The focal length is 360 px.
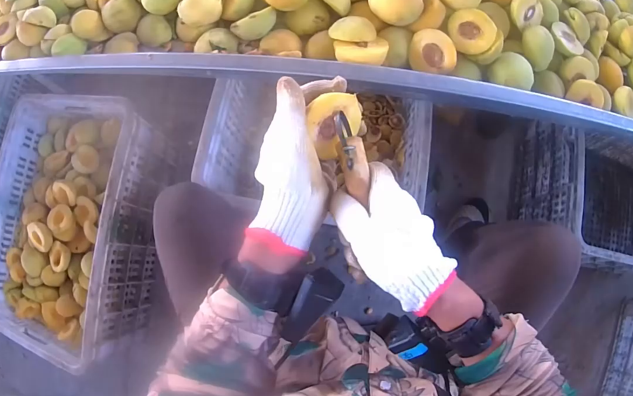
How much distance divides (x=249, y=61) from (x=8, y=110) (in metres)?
0.710

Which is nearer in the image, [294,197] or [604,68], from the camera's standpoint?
[294,197]

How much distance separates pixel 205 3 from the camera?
0.384 metres

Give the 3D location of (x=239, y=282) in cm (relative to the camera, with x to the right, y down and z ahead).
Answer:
(-6.3, 7.1, 28.9)

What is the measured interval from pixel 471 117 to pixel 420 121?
33.1cm

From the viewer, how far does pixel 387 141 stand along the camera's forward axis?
66.9 centimetres

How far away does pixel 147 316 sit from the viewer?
73.8cm

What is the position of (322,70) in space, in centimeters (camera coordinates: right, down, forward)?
(0.8, -13.8, 37.3)

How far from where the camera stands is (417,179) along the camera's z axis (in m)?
0.538

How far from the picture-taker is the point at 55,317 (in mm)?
560

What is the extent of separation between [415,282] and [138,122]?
554mm

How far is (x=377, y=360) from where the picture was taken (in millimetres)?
381

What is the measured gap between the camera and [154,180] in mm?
717

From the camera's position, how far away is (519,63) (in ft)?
1.231

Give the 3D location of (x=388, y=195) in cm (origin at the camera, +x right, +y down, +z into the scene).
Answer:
(5.8, -0.2, 28.6)

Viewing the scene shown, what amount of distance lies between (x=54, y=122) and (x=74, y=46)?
378 millimetres

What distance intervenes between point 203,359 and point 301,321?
0.093m

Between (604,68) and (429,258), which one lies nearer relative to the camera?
(429,258)

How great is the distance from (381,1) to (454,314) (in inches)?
13.70

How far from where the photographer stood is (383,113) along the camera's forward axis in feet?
2.355
